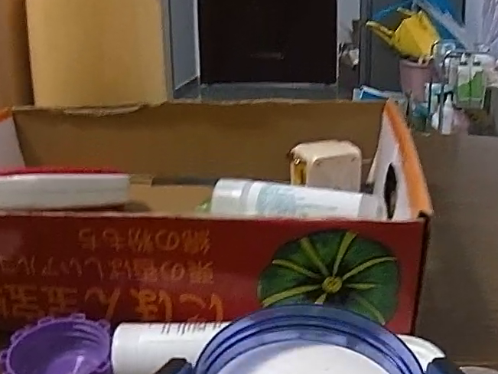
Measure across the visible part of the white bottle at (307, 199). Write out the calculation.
Physical size ≈ 8.4 cm
Opposite edges: (212, 196), (379, 203)
Apparent size = √((379 - 212)² + (203 - 196)²) = 167 px
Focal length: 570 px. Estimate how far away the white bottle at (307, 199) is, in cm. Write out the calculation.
Distance from the camera = focal length × physical size / apparent size = 570 × 8.4 / 167 = 28.7 cm
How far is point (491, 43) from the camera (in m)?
2.16
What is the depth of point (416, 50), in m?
2.45
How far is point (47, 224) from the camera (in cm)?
22.6
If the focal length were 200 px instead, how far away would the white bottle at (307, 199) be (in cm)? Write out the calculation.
Distance from the camera = focal length × physical size / apparent size = 200 × 8.4 / 167 = 10.1 cm
